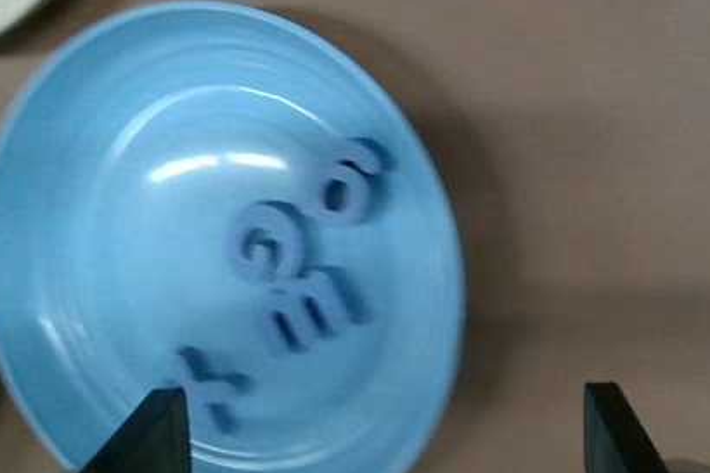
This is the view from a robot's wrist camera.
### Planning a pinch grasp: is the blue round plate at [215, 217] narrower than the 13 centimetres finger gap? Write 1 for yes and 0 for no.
0

